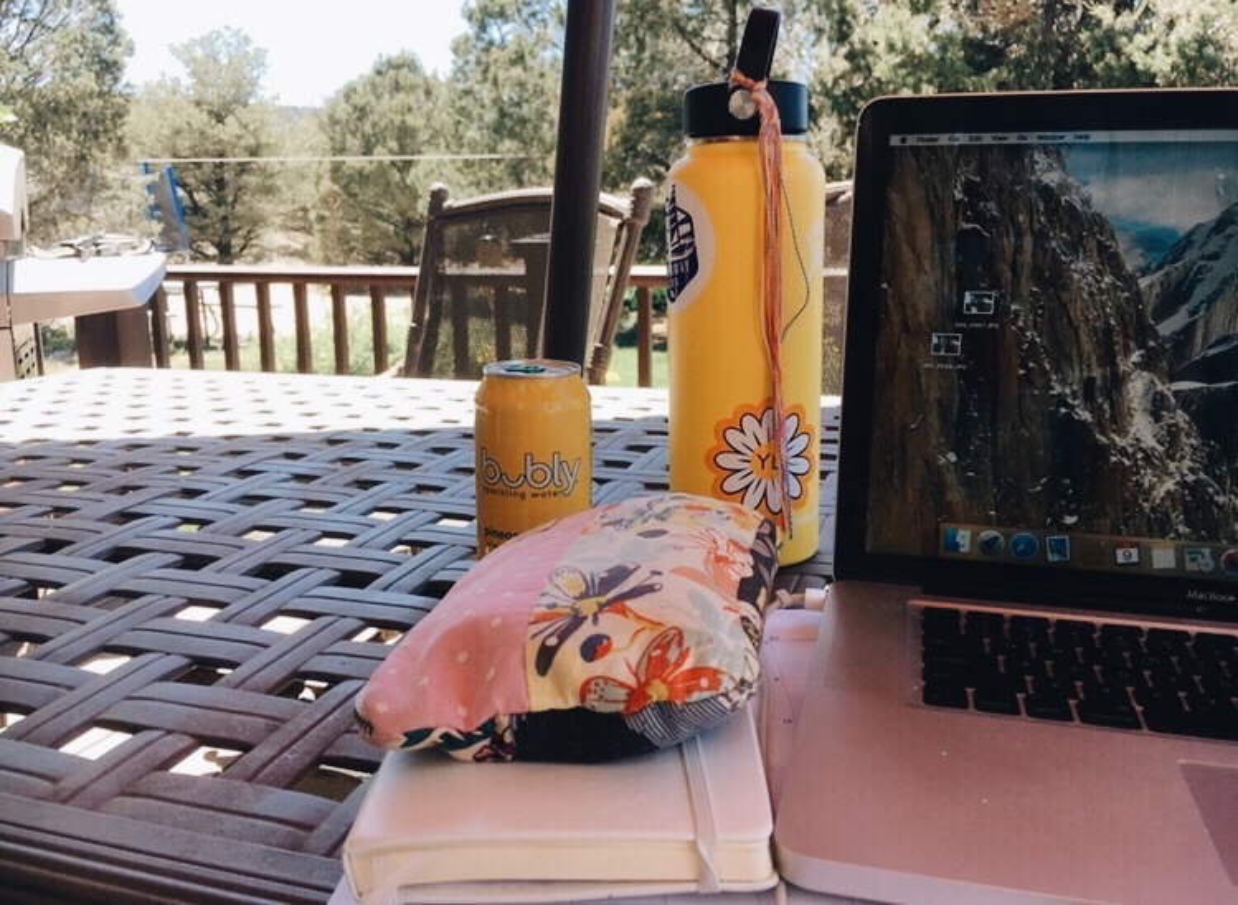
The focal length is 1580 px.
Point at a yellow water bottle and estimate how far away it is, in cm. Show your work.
Pixel: (746, 296)
Opposite edges: (751, 14), (786, 563)
Size in pixels = √((786 − 751)² + (563 − 14)²) = 550 px
Actual size ≈ 30.9 cm
Distance = focal length × actual size / size in pixels = 1580 × 30.9 / 550 = 88.8 cm
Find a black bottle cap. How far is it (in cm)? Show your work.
Pixel: (735, 99)
Opposite edges: (707, 137), (781, 14)
Size in pixels = √((781 − 707)² + (137 − 14)²) = 144 px
Actual size ≈ 7.9 cm
Distance = focal length × actual size / size in pixels = 1580 × 7.9 / 144 = 86.7 cm
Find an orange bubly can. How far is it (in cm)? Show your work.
Pixel: (530, 448)
Opposite edges: (517, 534), (545, 360)
Size in pixels = √((545 − 517)² + (534 − 360)²) = 176 px
Actual size ≈ 9.6 cm
Distance = focal length × actual size / size in pixels = 1580 × 9.6 / 176 = 86.2 cm
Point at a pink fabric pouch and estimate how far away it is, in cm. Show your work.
Pixel: (585, 636)
Opposite edges: (360, 725), (776, 563)
Size in pixels = √((776 − 360)² + (725 − 563)²) = 446 px
Actual size ≈ 18.7 cm
Distance = focal length × actual size / size in pixels = 1580 × 18.7 / 446 = 66.2 cm
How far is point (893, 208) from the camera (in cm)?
85.8
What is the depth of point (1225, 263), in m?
0.820
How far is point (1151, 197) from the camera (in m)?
0.826
